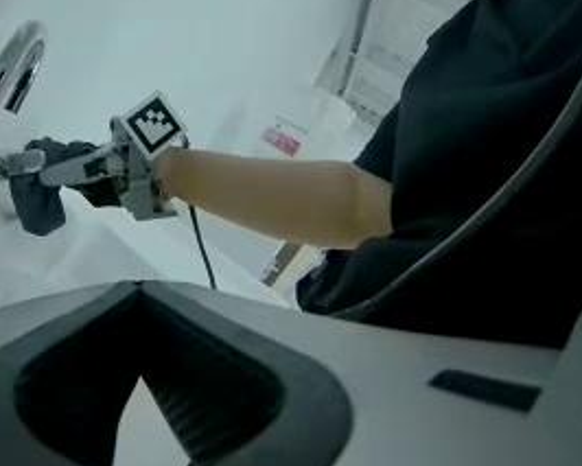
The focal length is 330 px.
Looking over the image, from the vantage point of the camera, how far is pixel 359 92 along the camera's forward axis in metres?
6.31

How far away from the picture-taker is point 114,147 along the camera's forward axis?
0.34m

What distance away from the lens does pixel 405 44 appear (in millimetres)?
3883

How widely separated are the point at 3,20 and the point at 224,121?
106.6cm

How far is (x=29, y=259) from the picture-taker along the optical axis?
39.6 centimetres

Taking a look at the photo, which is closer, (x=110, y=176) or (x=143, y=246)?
(x=110, y=176)

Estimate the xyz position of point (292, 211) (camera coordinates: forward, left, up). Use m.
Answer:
(0.426, -0.002, 0.026)

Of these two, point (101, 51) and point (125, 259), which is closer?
point (101, 51)

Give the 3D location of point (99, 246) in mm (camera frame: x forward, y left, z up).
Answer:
(546, 331, -41)

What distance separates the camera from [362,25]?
11.514 ft

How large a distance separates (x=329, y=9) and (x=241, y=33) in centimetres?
127.2

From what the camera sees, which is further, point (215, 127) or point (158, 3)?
point (215, 127)

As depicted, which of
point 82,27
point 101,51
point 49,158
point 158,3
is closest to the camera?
point 49,158

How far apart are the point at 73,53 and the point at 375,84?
19.664ft

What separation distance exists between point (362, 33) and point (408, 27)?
547 mm

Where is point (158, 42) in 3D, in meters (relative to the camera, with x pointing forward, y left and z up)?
(0.576, 0.250, 0.389)

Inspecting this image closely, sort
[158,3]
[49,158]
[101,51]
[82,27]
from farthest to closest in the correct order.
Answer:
[158,3] → [101,51] → [82,27] → [49,158]

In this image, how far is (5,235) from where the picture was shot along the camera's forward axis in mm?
362

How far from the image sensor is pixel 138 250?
0.59 metres

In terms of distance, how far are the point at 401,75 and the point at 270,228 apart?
15.869 ft

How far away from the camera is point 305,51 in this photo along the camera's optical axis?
1.91m

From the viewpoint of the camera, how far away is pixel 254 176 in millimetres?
422

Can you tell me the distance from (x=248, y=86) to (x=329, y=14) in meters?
1.12
